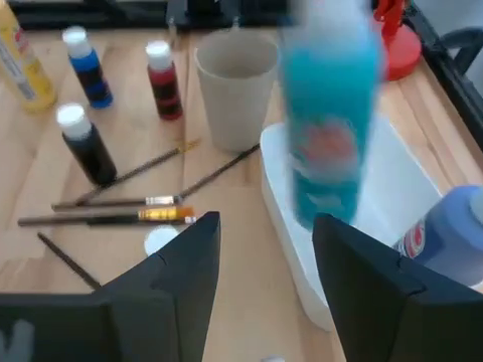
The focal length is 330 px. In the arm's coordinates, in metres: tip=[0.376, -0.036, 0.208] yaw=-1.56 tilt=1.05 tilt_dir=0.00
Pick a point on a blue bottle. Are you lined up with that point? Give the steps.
Blue bottle: pixel (469, 231)
Where the gripper would land if it went straight down: below the image
Gap right in the image ≈ 0.125 m
Gap up in the image ≈ 0.045 m
Image right, in the arm's axes = (cos(yaw), sin(yaw)) = (cos(-1.56), sin(-1.56)) = (0.011, -1.000)
Image up, in the arm's axes = (-sin(yaw), cos(yaw)) = (1.000, 0.011)
Move = gap right * image right + gap up * image up = 0.125 * (0.011, -1.000) + 0.045 * (1.000, 0.011) = (0.046, -0.125) m
New position = tip + move = (0.376, -0.036) + (0.046, -0.125) = (0.422, -0.161) m
Distance to move = sqrt(0.046^2 + (-0.125)^2) = 0.133 m
Lined up (within 0.02 m)? 0.133 >= 0.02, so no
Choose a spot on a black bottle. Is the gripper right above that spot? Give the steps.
Black bottle: pixel (82, 137)
Where the gripper would land if it went straight down: below the image
Gap right in the image ≈ -0.163 m
Gap up in the image ≈ 0.179 m
Image right, in the arm's axes = (cos(yaw), sin(yaw)) = (cos(-1.56), sin(-1.56)) = (0.011, -1.000)
Image up, in the arm's axes = (-sin(yaw), cos(yaw)) = (1.000, 0.011)
Move = gap right * image right + gap up * image up = -0.163 * (0.011, -1.000) + 0.179 * (1.000, 0.011) = (0.177, 0.165) m
New position = tip + move = (0.376, -0.036) + (0.177, 0.165) = (0.553, 0.129) m
Distance to move = sqrt(0.177^2 + 0.165^2) = 0.242 m
Lined up (within 0.02 m)? 0.242 >= 0.02, so no
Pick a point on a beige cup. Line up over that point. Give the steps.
Beige cup: pixel (236, 54)
Where the gripper would land if it went straight down: below the image
Gap right in the image ≈ -0.015 m
Gap up in the image ≈ 0.283 m
Image right, in the arm's axes = (cos(yaw), sin(yaw)) = (cos(-1.56), sin(-1.56)) = (0.011, -1.000)
Image up, in the arm's axes = (-sin(yaw), cos(yaw)) = (1.000, 0.011)
Move = gap right * image right + gap up * image up = -0.015 * (0.011, -1.000) + 0.283 * (1.000, 0.011) = (0.283, 0.018) m
New position = tip + move = (0.376, -0.036) + (0.283, 0.018) = (0.659, -0.018) m
Distance to move = sqrt(0.283^2 + 0.018^2) = 0.284 m
Lined up before the move (within 0.02 m)? 0.284 >= 0.02, so no
